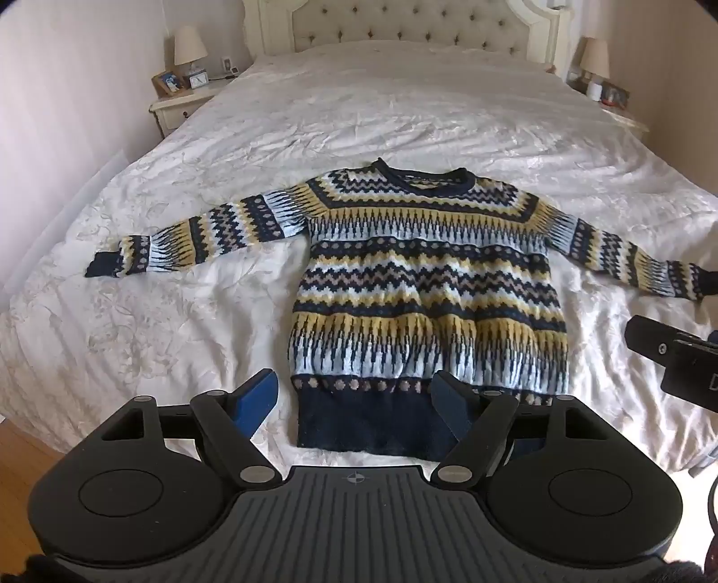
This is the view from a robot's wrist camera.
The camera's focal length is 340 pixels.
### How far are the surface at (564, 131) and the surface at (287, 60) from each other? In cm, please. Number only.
127

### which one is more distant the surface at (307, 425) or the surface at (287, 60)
surface at (287, 60)

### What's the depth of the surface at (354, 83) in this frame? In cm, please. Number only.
104

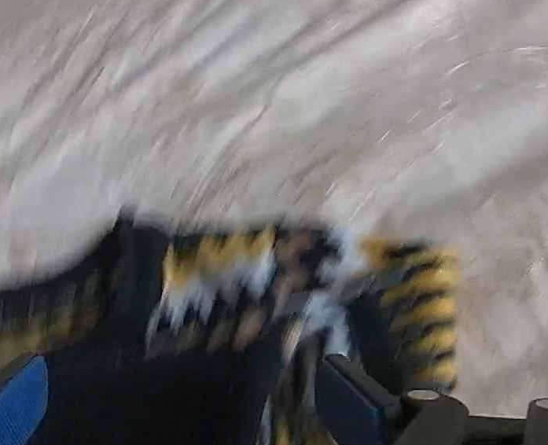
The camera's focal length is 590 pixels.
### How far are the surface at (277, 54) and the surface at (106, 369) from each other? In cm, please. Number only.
22

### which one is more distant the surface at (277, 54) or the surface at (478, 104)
surface at (277, 54)

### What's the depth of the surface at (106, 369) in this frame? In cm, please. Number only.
24

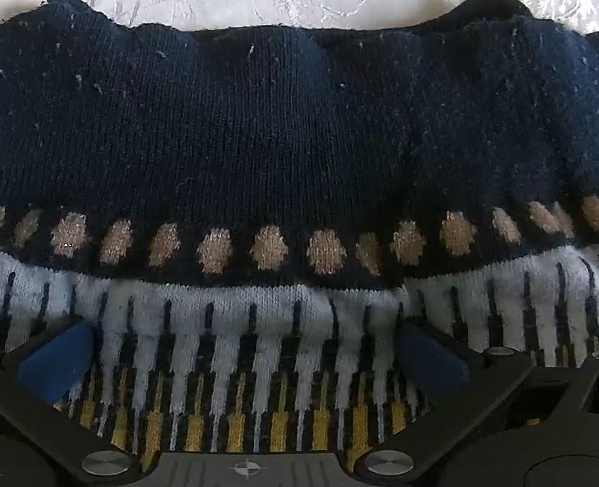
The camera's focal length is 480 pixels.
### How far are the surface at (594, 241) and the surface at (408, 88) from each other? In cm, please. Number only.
8

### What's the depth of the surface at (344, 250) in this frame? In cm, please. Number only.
14

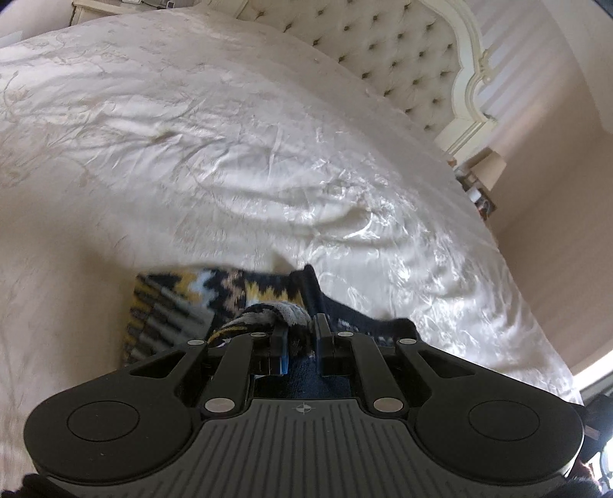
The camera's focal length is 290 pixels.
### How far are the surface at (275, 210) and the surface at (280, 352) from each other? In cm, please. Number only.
27

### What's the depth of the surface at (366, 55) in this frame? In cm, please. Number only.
113

